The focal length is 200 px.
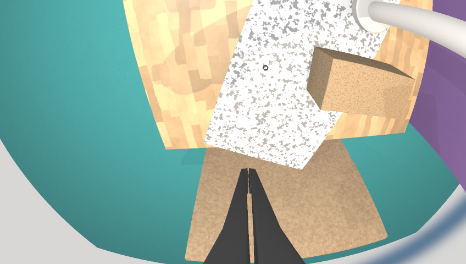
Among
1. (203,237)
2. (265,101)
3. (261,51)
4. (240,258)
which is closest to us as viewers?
(240,258)

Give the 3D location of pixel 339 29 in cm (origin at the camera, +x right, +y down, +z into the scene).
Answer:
(19.9, -19.3, 29.7)

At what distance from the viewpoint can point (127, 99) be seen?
1.348m

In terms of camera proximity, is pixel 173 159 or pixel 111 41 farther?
pixel 173 159

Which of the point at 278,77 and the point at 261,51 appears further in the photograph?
the point at 278,77

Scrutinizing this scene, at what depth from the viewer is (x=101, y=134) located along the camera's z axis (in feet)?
5.115

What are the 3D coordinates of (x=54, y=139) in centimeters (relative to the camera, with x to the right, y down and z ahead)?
(-208.5, 8.0, 164.0)

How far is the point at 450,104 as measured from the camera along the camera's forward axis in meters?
0.285

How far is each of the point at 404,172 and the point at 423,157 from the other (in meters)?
0.321

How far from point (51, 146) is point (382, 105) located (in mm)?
2917

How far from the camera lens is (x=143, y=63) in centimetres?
35.5

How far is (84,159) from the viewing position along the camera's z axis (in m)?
1.786

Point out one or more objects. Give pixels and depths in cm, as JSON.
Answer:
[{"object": "box", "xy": [357, 84], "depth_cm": 27.1}, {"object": "nut", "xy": [266, 69], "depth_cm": 35.3}]

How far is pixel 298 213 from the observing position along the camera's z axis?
0.633 meters

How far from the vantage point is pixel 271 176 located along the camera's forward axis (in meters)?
0.794

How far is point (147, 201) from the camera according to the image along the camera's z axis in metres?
2.127

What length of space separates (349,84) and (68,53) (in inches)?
71.10

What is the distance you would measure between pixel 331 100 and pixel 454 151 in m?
0.430
